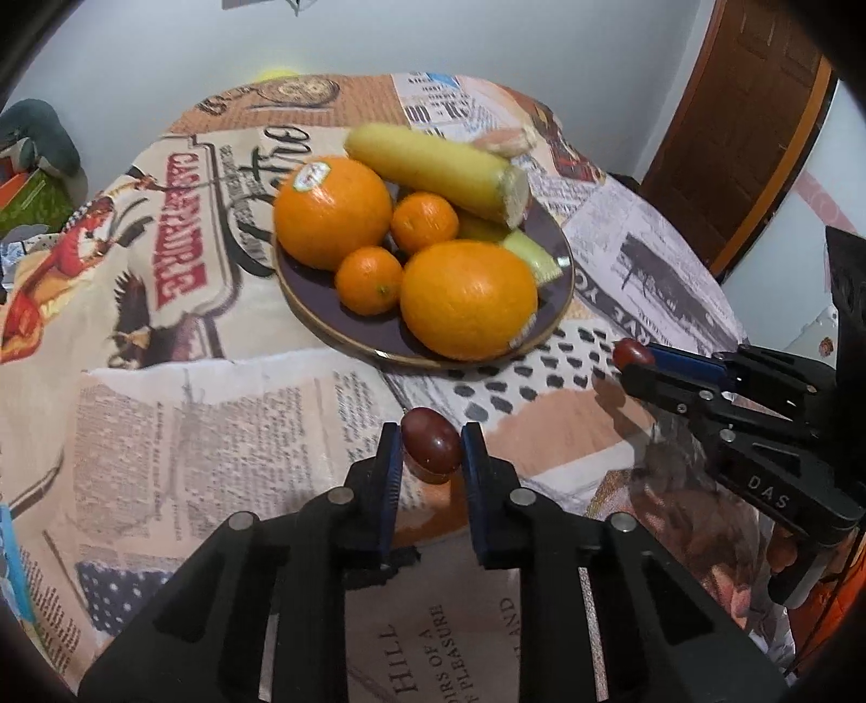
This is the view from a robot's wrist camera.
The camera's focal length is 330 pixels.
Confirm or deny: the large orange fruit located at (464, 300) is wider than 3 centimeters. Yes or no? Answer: yes
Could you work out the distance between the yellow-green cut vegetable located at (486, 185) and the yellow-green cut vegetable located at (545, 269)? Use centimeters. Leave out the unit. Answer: 5.3
